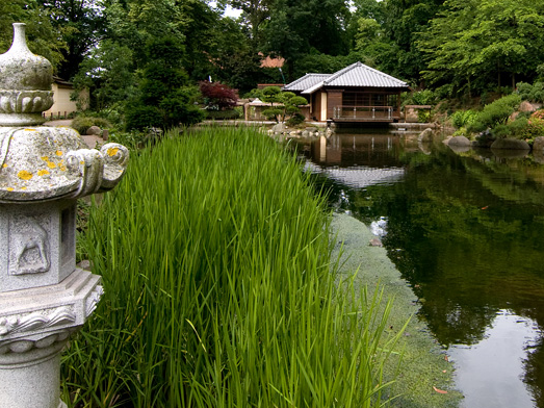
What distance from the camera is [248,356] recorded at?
64.6 inches

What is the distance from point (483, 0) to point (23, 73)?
2277cm

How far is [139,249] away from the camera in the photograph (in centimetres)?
248

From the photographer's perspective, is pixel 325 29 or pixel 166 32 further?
pixel 325 29

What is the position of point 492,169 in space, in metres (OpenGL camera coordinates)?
(4.75, 0.75, -11.33)

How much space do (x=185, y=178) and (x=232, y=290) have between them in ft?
4.92

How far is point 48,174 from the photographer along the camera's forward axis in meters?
1.52

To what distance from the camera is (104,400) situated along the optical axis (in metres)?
2.17

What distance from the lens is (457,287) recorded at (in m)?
4.10

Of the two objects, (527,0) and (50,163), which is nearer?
(50,163)

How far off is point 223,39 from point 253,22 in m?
6.15

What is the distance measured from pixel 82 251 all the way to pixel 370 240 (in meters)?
3.01

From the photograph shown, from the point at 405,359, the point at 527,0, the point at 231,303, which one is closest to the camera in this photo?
the point at 231,303

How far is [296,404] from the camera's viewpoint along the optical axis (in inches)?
62.1

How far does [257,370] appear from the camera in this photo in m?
1.68

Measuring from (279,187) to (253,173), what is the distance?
214 millimetres

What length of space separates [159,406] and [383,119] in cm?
2458

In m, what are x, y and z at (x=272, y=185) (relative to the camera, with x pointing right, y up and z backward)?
(0.01, 0.12, -3.69)

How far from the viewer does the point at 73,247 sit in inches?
72.7

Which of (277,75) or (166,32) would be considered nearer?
(166,32)

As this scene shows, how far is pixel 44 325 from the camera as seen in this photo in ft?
5.29

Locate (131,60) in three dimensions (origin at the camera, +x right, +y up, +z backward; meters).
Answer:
(-4.44, 4.61, -18.39)

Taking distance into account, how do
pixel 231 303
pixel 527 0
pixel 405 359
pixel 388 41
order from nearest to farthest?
1. pixel 231 303
2. pixel 405 359
3. pixel 527 0
4. pixel 388 41
